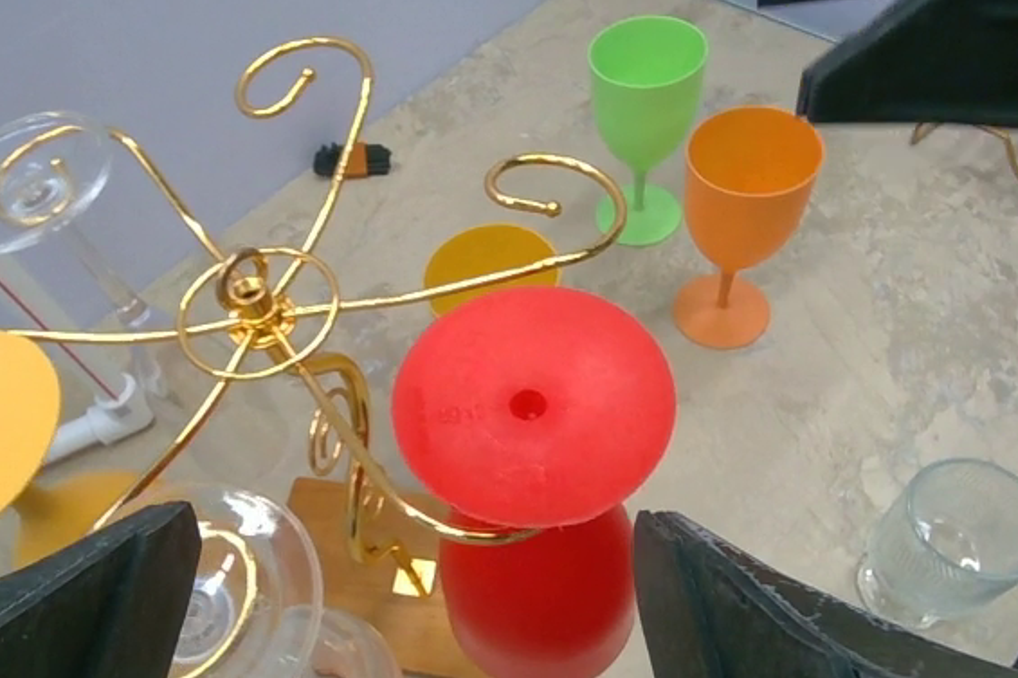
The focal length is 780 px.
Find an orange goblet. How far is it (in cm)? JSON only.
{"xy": [755, 154], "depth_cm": 51.9}
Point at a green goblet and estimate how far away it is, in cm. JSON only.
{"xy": [649, 51], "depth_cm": 57.7}
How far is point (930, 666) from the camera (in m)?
0.072
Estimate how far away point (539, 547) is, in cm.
25.4
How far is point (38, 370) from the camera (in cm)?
23.2
